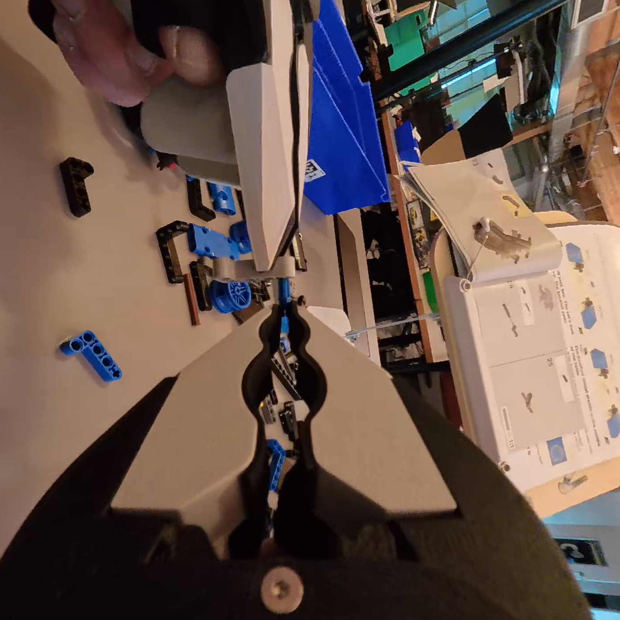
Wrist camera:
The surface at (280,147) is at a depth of 5.0 inches.
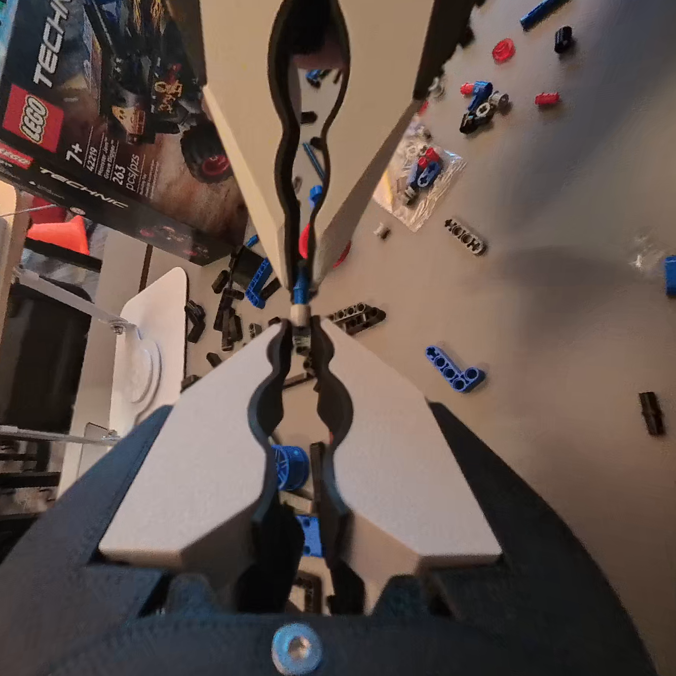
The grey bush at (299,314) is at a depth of 5.4 inches.
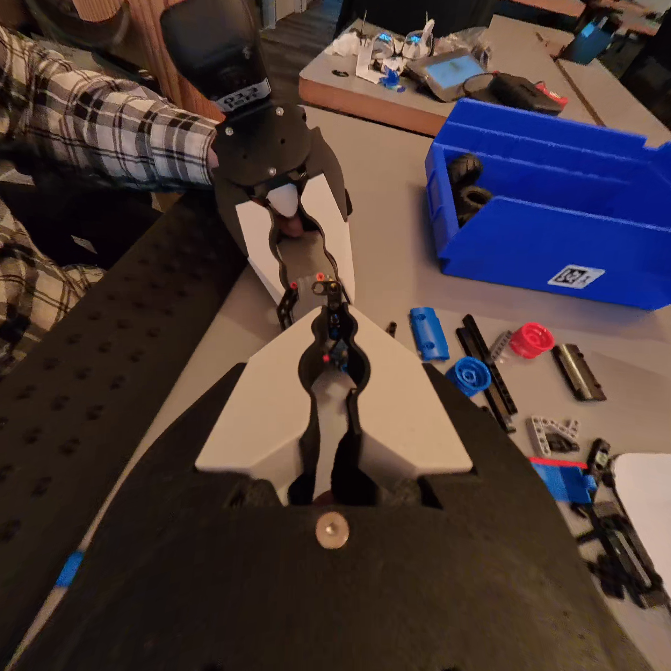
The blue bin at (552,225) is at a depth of 9.7 inches.
